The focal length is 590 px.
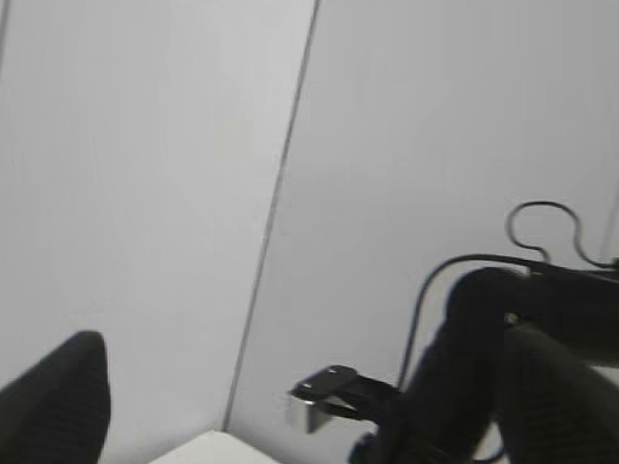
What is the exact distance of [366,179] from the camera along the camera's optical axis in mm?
753

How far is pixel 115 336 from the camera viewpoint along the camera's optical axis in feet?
2.13

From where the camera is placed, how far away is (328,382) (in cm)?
50.0

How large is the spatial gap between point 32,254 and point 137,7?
25.1cm

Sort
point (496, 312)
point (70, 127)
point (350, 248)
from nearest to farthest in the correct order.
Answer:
point (496, 312) < point (70, 127) < point (350, 248)

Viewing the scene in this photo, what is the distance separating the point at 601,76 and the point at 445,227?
0.23 meters

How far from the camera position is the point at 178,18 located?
60.2 cm

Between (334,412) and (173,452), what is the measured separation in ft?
1.16

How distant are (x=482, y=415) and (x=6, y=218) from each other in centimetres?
41.5

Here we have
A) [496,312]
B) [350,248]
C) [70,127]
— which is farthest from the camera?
[350,248]

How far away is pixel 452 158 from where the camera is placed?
707 mm

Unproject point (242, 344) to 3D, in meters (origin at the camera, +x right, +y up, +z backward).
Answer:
(-0.095, -0.160, -0.851)

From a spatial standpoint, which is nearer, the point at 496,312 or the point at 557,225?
the point at 496,312

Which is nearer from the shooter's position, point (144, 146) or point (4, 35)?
point (4, 35)

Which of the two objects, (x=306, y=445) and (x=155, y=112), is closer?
(x=155, y=112)

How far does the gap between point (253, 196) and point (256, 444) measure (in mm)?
347

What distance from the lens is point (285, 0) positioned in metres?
0.73

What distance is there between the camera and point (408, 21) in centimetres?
71.0

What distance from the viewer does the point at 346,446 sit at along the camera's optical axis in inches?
31.33

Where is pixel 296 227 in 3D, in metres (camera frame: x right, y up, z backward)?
(-0.017, 0.006, -0.801)

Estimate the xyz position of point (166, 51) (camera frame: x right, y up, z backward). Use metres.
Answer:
(-0.147, 0.186, -0.599)

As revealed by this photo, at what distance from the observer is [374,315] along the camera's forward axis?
0.77 m

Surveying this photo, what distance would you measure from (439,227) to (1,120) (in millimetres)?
483
